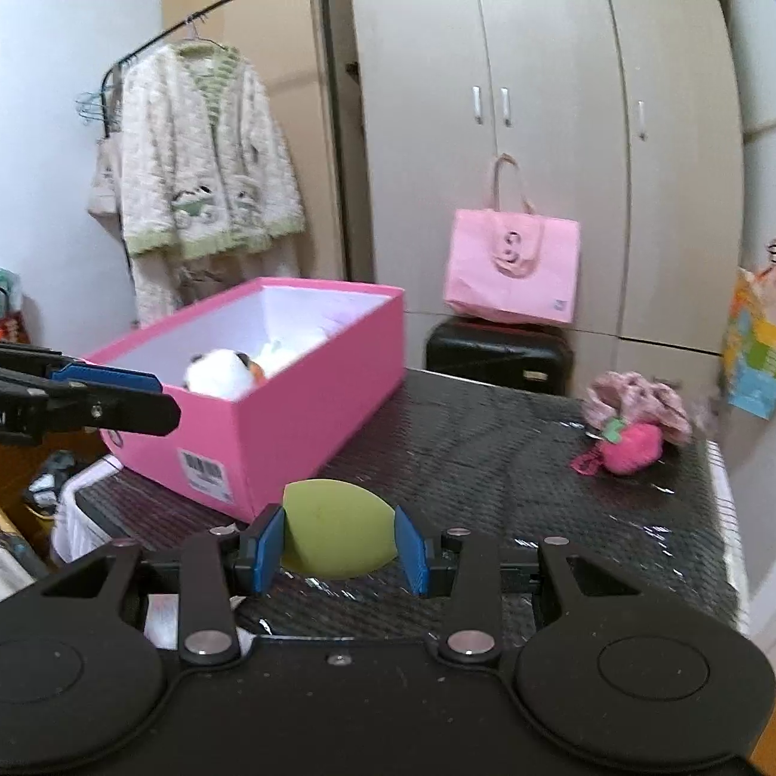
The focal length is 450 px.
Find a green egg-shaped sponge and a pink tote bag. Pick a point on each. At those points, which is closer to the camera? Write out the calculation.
Green egg-shaped sponge: at (339, 529), depth ≈ 14.5 cm
Pink tote bag: at (512, 265), depth ≈ 96.1 cm
Comparison: 14.5 < 96.1
Answer: green egg-shaped sponge
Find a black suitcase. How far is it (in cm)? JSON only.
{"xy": [512, 357], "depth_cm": 96.3}
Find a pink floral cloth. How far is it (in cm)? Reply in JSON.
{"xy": [628, 397], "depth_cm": 33.1}
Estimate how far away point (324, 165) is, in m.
1.25
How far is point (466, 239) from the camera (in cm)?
101.1
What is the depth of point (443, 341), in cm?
103.8
